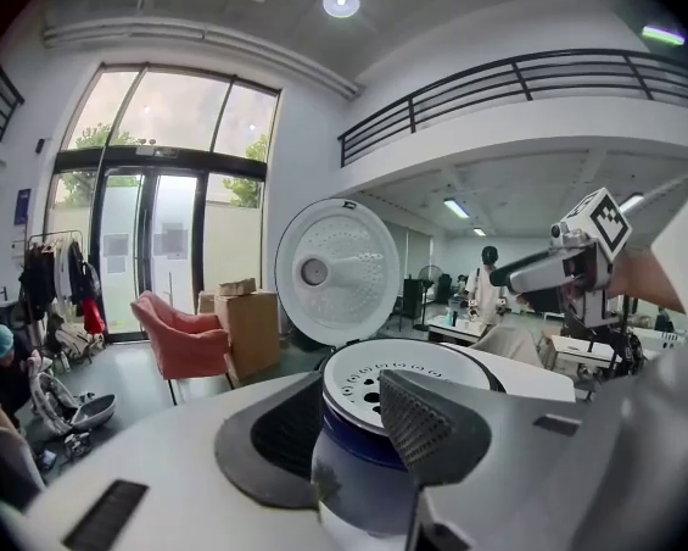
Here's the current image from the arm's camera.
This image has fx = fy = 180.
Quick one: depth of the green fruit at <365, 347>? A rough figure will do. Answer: No green fruit in view, so I can't say.
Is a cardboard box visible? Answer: yes
